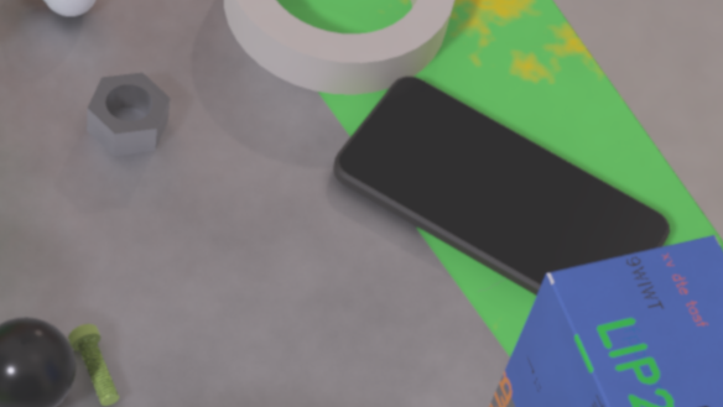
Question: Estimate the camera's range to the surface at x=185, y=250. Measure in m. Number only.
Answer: 0.742

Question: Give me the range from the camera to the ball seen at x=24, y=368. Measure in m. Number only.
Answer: 0.658

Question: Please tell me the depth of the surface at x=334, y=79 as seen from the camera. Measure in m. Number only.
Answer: 0.793

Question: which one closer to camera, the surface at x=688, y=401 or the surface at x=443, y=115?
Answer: surface at x=688, y=401

